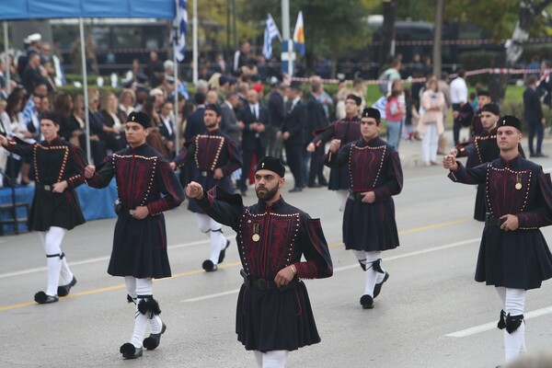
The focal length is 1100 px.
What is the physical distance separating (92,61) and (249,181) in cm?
2177

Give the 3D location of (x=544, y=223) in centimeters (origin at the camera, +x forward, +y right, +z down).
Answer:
(893, 217, 32)

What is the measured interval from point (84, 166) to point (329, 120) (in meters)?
13.4

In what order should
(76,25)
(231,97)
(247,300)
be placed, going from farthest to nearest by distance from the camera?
(76,25) > (231,97) > (247,300)

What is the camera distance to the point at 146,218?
9.92m

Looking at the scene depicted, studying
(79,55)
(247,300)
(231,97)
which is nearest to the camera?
(247,300)

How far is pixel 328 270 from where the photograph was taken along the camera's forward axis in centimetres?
766

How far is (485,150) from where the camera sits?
13.7m

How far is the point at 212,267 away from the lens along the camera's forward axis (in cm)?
1369

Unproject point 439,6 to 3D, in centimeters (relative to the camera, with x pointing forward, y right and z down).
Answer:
(4116, 608, -660)

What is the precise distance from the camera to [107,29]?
51219 mm

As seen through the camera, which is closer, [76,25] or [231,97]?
[231,97]

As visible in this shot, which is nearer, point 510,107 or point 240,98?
point 240,98

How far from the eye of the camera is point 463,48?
53.8 metres

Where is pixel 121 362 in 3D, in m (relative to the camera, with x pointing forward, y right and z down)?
(9.45, -1.32, 1.53)

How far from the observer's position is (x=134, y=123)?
9.90m

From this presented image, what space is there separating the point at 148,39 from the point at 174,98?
2941 centimetres

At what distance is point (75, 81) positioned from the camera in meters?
33.4

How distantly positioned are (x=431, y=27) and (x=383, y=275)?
42.8 m

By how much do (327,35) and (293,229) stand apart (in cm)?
3559

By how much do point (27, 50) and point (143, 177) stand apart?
53.0 ft

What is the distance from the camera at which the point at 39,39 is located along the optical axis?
82.5 ft
